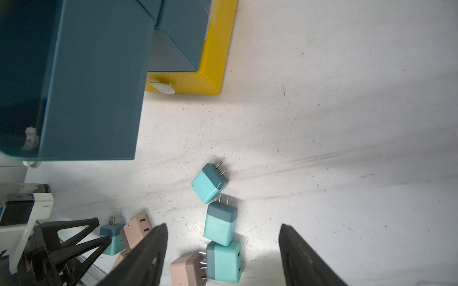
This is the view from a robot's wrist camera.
The fingertips would draw level with the yellow box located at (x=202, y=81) after a forward move of 18.8 cm.
To grasp the yellow box, the jaws have to slide left.
In the gripper's camera frame, the direction toward the yellow box is up.
